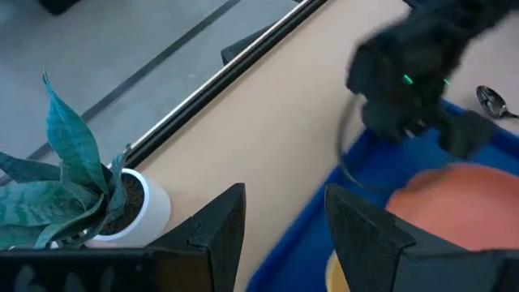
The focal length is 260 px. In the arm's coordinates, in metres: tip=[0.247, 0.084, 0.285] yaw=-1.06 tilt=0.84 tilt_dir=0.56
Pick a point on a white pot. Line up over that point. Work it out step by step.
White pot: pixel (143, 231)
Spot straight below the gripper: (281, 262)
Offset right in the image ≈ -0.215 m
Offset up in the image ≈ 0.045 m
Image right, in the arm's axes = (cos(yaw), sin(yaw)) = (cos(-1.06), sin(-1.06)) = (0.489, -0.872)
Image up, in the arm's axes = (-sin(yaw), cos(yaw)) = (0.872, 0.489)
Move = offset right × image right + offset up × image up = -0.215 × (0.489, -0.872) + 0.045 × (0.872, 0.489) = (-0.066, 0.209) m
Goal = tip + move = (0.247, 0.084) + (-0.066, 0.209) = (0.181, 0.293) m
Length of the move = √((-0.066)² + 0.209²) = 0.219 m
Lined up already (within 0.02 m)? 0.219 ≥ 0.02, so no
